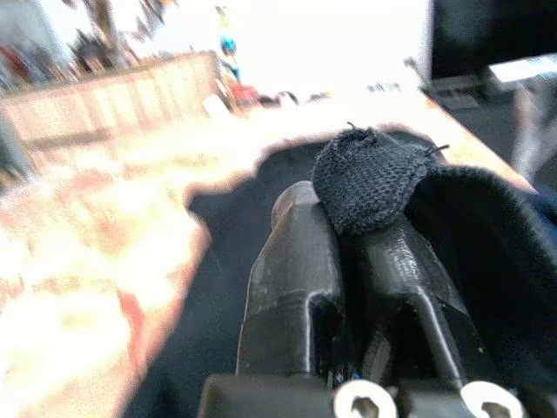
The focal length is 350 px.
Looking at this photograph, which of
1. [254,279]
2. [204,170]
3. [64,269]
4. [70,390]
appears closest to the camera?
[254,279]

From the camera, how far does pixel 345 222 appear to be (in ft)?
0.207

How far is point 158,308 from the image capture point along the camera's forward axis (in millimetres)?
293

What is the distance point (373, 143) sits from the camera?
0.073 meters

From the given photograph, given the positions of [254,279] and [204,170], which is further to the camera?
[204,170]

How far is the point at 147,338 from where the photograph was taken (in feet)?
0.874

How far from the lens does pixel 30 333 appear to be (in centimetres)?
29.9

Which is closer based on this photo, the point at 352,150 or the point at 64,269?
the point at 352,150

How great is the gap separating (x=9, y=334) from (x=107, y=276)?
0.289 feet

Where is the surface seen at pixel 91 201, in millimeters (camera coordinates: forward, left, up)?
(546, 292, 6)

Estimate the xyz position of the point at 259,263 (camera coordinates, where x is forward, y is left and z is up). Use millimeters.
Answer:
(62, 3, -10)

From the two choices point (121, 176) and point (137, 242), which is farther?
point (121, 176)

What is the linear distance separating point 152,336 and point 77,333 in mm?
72

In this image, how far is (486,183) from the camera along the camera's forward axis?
0.214 feet

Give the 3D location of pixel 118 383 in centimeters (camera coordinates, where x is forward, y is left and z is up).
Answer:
(23.2, 10.6, -11.8)

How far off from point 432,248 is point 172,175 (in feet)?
1.815

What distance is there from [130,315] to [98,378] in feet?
0.196

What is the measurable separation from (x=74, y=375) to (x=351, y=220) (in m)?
0.267

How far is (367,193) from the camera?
6.2cm

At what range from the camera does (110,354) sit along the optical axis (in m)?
0.258

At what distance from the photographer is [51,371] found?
25.3 centimetres

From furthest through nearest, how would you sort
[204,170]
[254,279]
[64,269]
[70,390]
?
[204,170] → [64,269] → [70,390] → [254,279]
